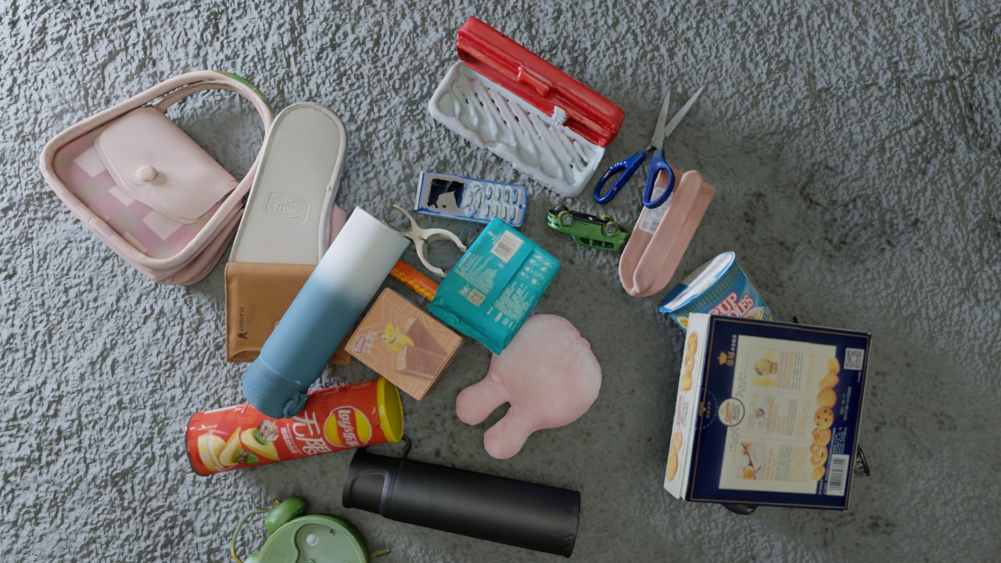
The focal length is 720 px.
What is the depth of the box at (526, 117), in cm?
77.6
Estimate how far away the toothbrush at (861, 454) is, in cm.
78.8
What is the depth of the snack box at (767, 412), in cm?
70.5
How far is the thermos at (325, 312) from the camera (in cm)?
71.1
